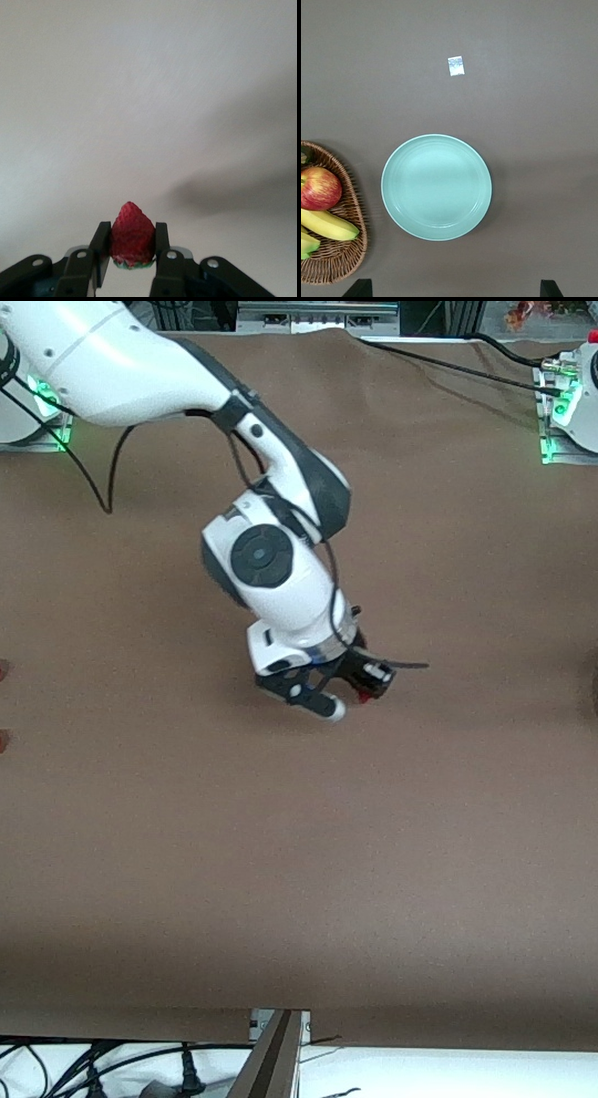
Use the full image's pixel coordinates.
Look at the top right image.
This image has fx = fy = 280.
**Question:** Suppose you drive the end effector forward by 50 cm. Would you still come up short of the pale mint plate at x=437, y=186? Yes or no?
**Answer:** No.

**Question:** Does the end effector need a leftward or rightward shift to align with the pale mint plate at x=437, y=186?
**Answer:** Left, as far as I can tell.

